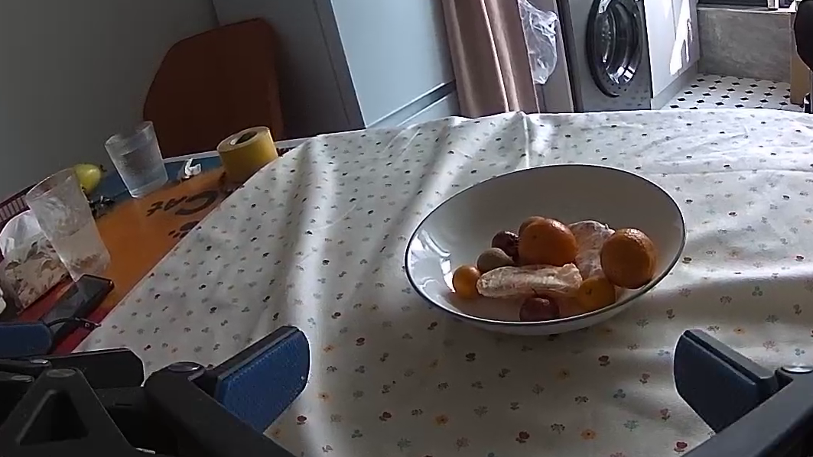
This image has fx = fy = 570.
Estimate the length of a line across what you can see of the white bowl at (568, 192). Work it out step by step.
Actual size ~ 20.5 cm
Edge pixels: (406, 270), (685, 230)
Apparent size = sqrt((685 - 406)**2 + (270 - 230)**2) = 282 px
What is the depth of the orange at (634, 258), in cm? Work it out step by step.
Actual size ~ 3.7 cm
Edge pixels: (600, 258), (657, 258)
Apparent size = 657 - 600 = 57 px
Depth = focal length * actual size / apparent size = 570 * 3.7 / 57 = 37.0 cm
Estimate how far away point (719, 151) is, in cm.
55.6
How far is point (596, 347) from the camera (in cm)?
35.7
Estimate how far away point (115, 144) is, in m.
0.75
